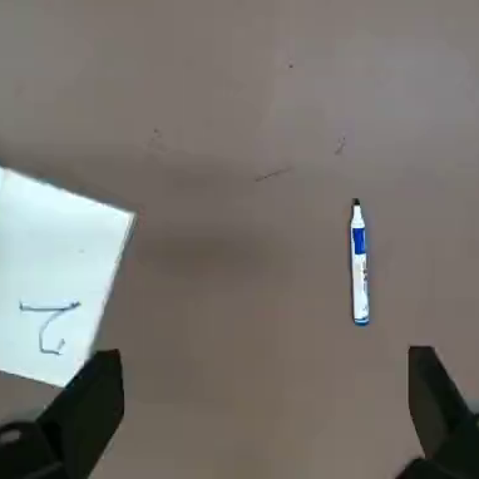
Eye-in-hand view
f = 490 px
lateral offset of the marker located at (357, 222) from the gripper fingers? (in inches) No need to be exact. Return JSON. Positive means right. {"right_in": 3}
